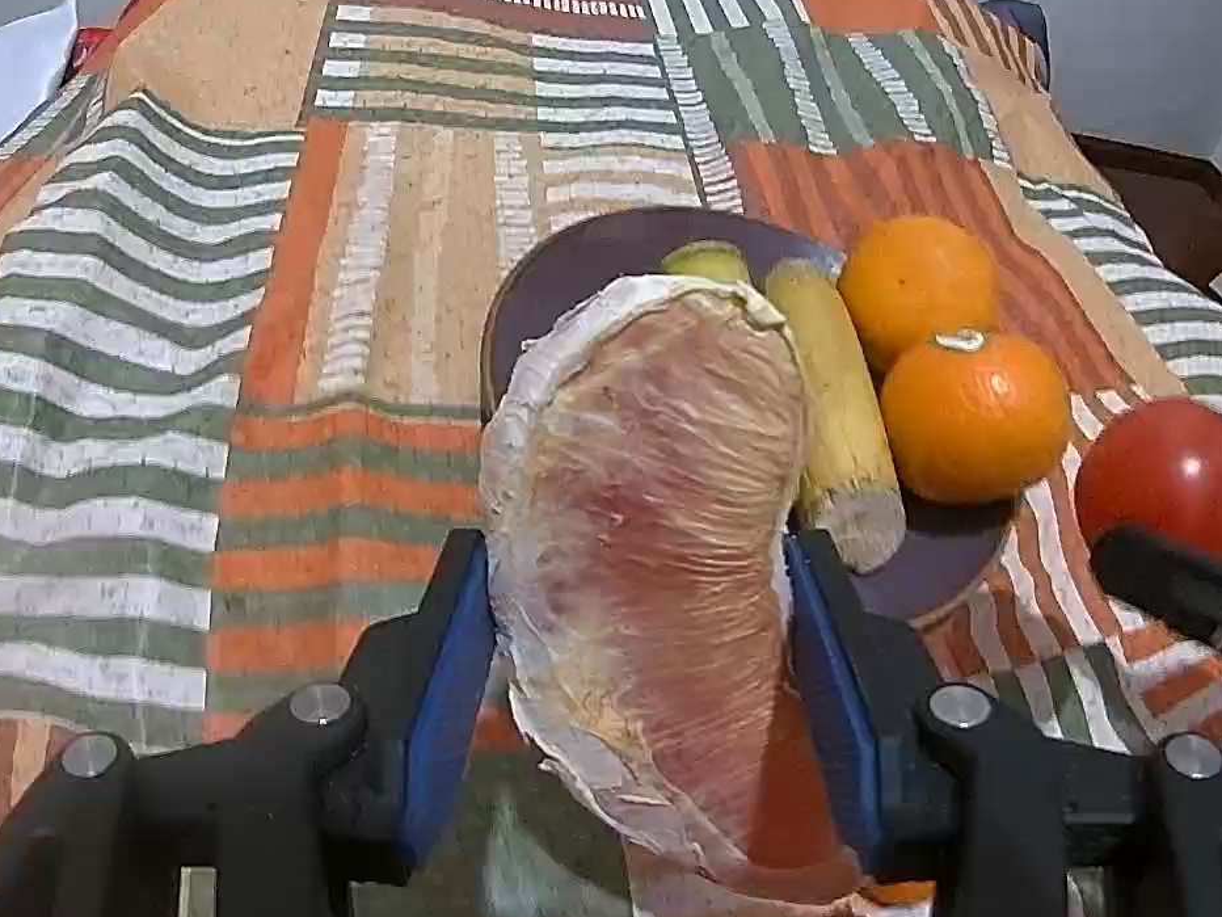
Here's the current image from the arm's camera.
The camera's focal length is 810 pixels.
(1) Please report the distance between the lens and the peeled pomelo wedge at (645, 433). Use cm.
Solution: 9.9 centimetres
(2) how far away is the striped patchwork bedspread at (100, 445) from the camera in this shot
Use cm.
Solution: 21.2 centimetres
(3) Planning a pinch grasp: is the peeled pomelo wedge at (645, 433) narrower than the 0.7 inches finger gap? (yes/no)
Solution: no
